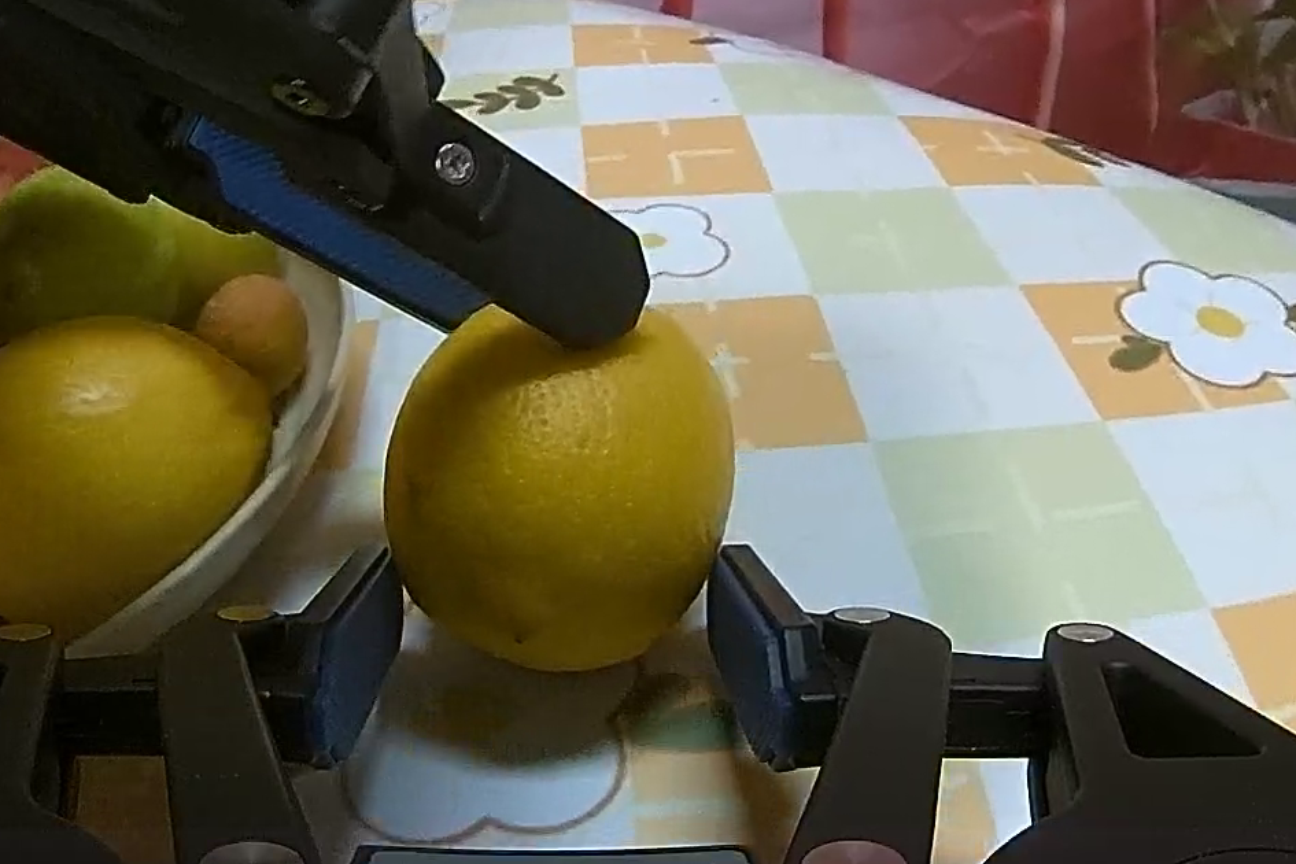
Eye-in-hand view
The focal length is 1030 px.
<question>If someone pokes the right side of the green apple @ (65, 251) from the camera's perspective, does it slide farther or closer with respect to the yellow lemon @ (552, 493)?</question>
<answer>farther</answer>
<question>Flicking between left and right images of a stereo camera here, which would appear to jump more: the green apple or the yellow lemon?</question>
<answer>the yellow lemon</answer>
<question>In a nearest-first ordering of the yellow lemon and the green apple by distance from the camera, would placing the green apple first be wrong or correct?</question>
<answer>wrong</answer>
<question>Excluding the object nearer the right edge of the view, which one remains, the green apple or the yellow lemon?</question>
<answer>the green apple</answer>
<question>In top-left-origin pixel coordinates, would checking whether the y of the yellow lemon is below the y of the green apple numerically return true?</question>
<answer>no</answer>
